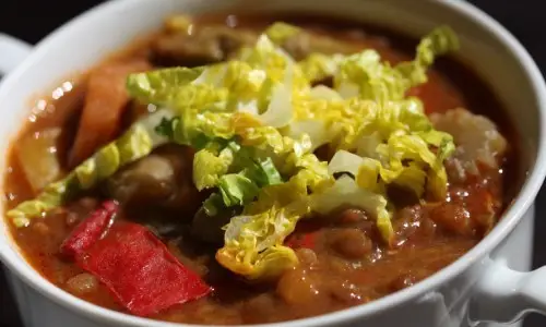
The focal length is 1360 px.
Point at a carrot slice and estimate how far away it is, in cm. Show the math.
Location: (103, 107)
Edge pixels: (74, 166), (125, 62)
Size in the image = √((125 - 74)² + (166 - 62)²) = 116 px
True size ≈ 2.5 cm
Distance from the camera = focal length × true size / size in the image = 1360 × 2.5 / 116 = 29.3 cm
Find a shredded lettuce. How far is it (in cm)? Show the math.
Location: (283, 137)
Edge pixels: (8, 213), (447, 134)
Size in the image = √((447 - 8)² + (213 - 134)²) = 446 px
True size ≈ 8.8 cm
Distance from the camera = focal length × true size / size in the image = 1360 × 8.8 / 446 = 26.8 cm
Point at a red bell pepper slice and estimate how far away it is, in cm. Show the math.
Location: (141, 270)
Edge pixels: (93, 245), (196, 299)
Size in the image = √((196 - 93)² + (299 - 245)²) = 116 px
True size ≈ 2.2 cm
Distance from the camera = focal length × true size / size in the image = 1360 × 2.2 / 116 = 25.8 cm
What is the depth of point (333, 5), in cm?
32.5
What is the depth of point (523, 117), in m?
0.279
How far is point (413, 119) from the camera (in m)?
0.272
